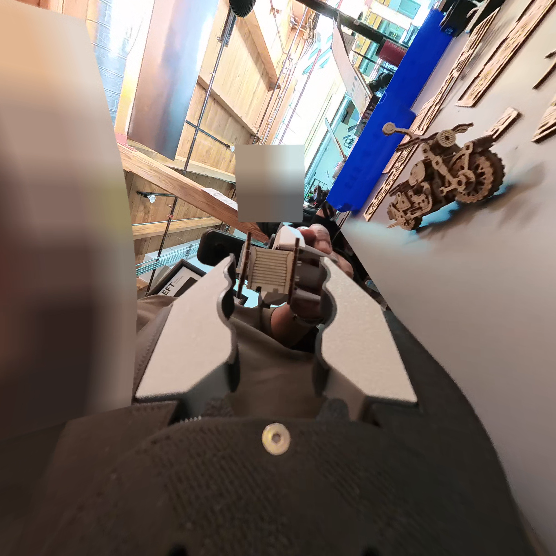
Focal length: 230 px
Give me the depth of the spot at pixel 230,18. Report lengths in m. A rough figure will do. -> 3.01 m
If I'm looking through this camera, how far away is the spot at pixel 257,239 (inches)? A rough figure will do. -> 86 in
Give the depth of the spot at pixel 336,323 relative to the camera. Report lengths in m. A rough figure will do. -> 0.08 m
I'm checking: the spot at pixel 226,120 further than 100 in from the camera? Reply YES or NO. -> YES
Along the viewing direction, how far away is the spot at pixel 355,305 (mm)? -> 93 mm
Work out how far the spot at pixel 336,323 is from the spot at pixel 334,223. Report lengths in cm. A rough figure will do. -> 115 cm
